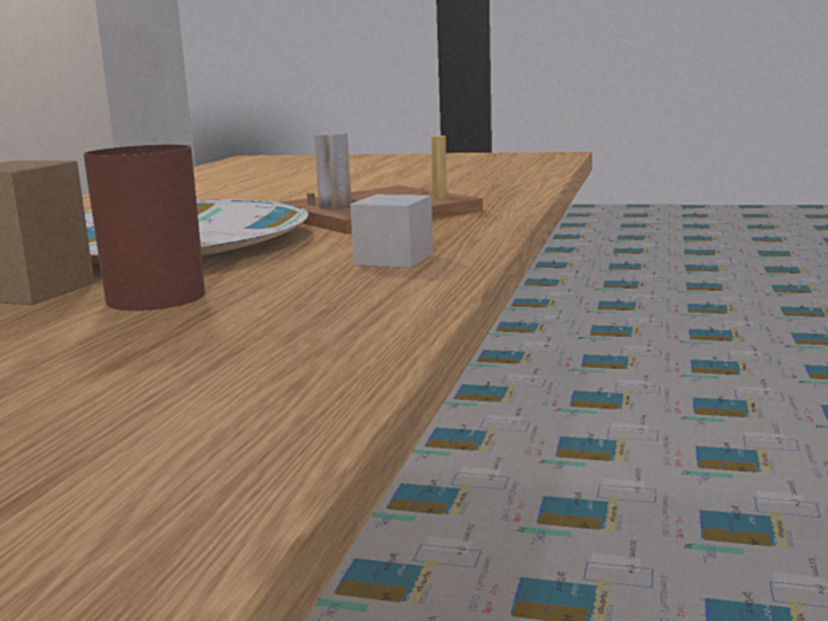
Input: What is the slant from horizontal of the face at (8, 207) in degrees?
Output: 90
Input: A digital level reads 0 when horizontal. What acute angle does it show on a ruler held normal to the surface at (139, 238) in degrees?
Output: 1
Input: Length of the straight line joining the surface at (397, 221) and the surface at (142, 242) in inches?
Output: 7.2
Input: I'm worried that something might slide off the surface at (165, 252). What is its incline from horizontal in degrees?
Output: 89
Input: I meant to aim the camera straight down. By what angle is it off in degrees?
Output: 74
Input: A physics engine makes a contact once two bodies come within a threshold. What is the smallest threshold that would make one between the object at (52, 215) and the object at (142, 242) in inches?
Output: 1.5
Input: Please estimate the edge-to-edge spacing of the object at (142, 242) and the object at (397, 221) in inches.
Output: 4.5
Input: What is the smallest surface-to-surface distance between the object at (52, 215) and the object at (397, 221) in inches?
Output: 7.4
